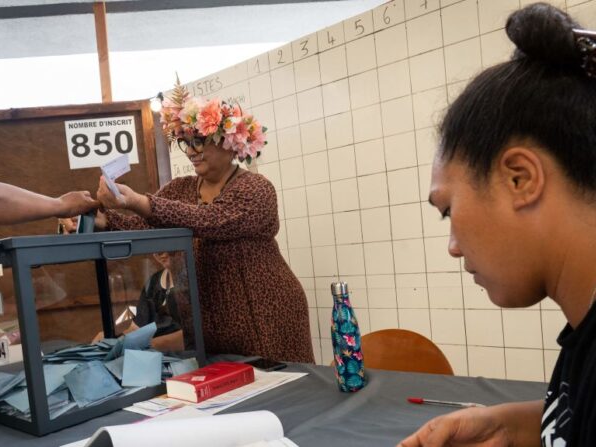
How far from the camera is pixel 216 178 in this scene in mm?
2203

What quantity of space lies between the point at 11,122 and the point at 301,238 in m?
1.75

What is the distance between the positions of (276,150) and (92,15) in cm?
158

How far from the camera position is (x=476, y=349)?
2.72 meters

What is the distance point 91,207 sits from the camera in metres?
1.68

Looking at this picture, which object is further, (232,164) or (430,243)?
(430,243)

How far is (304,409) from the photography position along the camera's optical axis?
117 centimetres

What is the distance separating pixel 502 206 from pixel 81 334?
1191mm

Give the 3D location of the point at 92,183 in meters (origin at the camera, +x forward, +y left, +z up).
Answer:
(2.75, 1.05, 0.20)

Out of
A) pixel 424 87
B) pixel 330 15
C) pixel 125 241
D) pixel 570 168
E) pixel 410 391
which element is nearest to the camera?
pixel 570 168

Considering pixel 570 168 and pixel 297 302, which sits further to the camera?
pixel 297 302

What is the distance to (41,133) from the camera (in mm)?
2679

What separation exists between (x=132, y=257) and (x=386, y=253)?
70.6 inches

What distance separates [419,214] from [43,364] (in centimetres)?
204

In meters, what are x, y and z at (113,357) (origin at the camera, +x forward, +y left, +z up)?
(1.41, 0.49, -0.35)

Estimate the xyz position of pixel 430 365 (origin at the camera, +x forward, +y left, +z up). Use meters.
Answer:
(1.67, -0.41, -0.44)

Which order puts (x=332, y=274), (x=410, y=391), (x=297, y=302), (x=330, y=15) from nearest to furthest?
(x=410, y=391), (x=297, y=302), (x=332, y=274), (x=330, y=15)

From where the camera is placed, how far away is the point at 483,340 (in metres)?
2.69

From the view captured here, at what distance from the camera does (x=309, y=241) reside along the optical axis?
341 centimetres

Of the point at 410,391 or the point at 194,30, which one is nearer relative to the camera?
the point at 410,391

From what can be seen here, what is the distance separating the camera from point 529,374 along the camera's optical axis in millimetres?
2542

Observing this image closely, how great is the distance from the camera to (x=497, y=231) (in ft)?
2.35

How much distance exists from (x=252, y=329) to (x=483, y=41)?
1.73m
